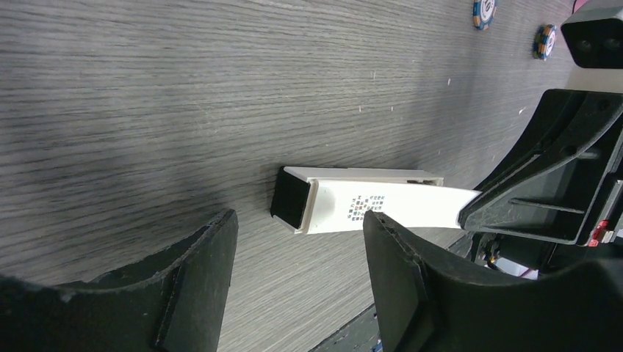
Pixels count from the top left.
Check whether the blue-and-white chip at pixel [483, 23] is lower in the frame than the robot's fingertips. no
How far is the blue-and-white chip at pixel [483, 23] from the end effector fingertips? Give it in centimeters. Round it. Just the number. 24
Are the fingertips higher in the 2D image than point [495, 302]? yes
